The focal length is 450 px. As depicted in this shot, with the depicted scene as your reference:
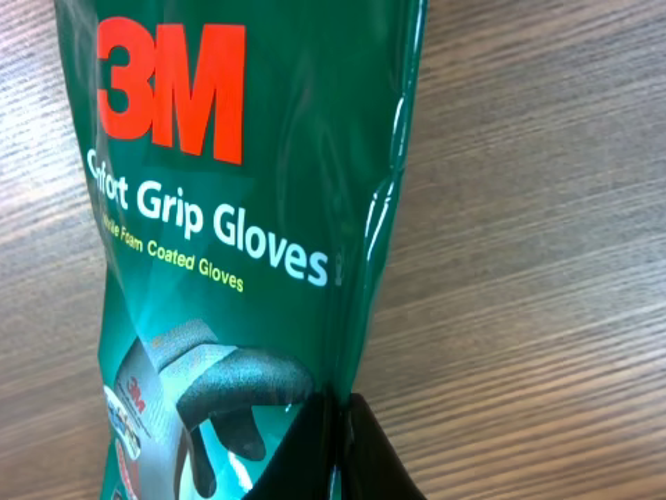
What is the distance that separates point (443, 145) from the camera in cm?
17.3

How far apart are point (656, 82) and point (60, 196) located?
0.233m

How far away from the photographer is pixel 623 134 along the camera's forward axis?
0.173 meters

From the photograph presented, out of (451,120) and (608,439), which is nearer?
(451,120)

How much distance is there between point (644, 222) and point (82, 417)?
10.47 inches

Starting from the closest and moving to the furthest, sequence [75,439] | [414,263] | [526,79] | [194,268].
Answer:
[194,268], [526,79], [414,263], [75,439]

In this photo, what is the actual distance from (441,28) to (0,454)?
275mm

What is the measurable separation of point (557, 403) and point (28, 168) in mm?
253

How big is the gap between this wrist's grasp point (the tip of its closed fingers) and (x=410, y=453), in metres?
0.151

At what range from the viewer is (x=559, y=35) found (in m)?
0.161

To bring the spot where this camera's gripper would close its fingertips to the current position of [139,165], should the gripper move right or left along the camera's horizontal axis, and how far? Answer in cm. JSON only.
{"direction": "left", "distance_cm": 6.0}

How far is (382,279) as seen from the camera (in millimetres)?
191

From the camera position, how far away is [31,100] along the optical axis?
164mm

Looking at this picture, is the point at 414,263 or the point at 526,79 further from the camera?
the point at 414,263

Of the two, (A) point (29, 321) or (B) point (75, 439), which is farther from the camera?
(B) point (75, 439)

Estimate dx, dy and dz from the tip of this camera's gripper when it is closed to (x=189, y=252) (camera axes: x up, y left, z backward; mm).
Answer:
(34, 43, -40)

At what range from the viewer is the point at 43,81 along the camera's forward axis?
162 mm

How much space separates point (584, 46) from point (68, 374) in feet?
0.829

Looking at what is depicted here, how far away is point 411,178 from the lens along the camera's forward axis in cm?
17.7

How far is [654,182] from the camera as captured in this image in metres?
0.180

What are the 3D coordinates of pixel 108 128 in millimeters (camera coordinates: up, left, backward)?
(38, 70, -140)

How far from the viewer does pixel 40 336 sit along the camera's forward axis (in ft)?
0.648

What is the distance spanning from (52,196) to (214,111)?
0.280 ft

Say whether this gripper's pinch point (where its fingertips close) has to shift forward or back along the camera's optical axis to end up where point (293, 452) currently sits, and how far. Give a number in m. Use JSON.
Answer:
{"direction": "back", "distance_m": 0.028}

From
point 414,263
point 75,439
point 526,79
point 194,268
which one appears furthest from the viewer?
point 75,439

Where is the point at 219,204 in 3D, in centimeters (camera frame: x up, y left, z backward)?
(1.3, 3.4, -13.4)

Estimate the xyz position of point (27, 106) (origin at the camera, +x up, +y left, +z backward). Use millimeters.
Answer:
(53, 112, -165)
